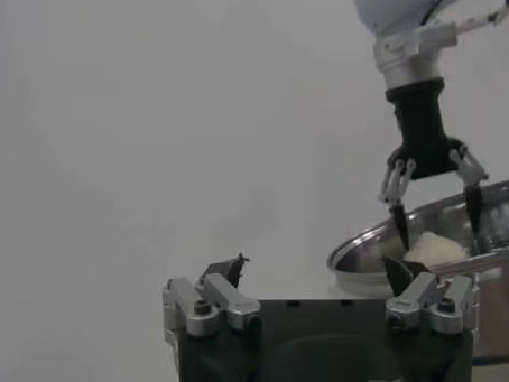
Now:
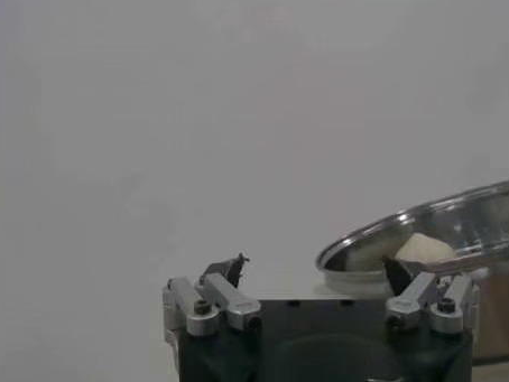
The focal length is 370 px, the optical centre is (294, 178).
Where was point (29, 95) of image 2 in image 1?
[42, 101]
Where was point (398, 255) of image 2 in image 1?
[408, 255]
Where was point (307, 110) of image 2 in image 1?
[315, 110]
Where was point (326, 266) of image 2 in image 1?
[337, 266]
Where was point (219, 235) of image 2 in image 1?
[229, 236]
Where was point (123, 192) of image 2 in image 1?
[135, 194]
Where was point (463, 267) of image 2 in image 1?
[475, 267]
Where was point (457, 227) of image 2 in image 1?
[467, 226]
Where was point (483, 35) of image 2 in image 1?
[491, 32]
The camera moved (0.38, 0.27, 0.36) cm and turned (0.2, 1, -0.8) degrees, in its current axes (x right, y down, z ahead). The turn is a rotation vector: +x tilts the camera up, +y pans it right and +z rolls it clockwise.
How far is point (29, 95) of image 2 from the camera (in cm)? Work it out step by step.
In image 1: (42, 101)
Lens distortion: small
Without the rotation = (42, 101) rotated by (-0.2, -1, 0.8) degrees = (34, 98)
Parallax in x = 34 - 29 = 5 px, too small to triangulate
Depth: about 58.5 cm
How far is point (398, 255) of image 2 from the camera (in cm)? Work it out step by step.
In image 1: (408, 255)
Lens distortion: small
Without the rotation = (408, 255) rotated by (-0.2, -1, 0.8) degrees = (400, 257)
Parallax in x = 400 - 398 = 2 px, too small to triangulate
Depth: about 44.6 cm
